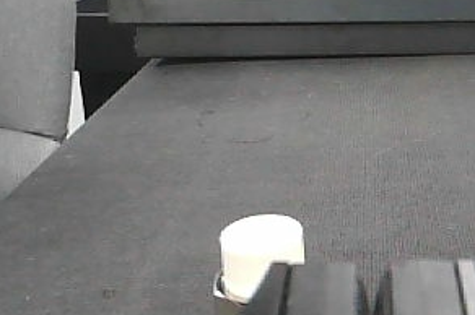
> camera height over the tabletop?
About 241 mm.
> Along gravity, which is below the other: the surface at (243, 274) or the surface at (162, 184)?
The surface at (162, 184).
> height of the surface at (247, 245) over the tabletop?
About 98 mm.
